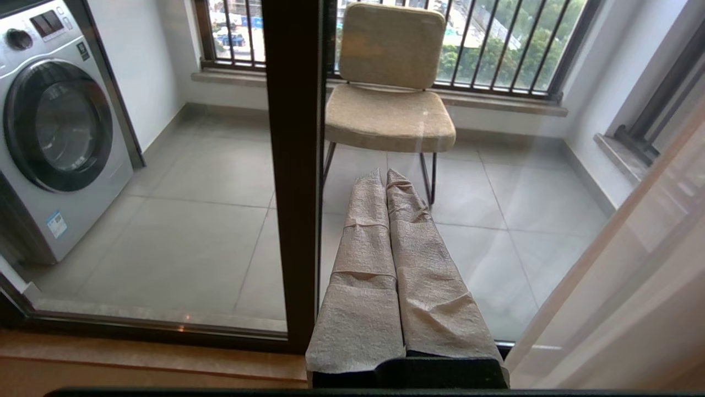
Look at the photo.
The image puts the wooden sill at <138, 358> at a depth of 108.6 centimetres.
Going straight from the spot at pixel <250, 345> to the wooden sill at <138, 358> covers 32.7 centimetres.
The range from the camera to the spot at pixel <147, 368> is 107.0 centimetres.
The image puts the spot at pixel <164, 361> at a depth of 109.1 centimetres.
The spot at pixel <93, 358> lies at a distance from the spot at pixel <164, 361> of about 20.2 centimetres.
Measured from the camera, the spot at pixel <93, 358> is 106.8 centimetres away.
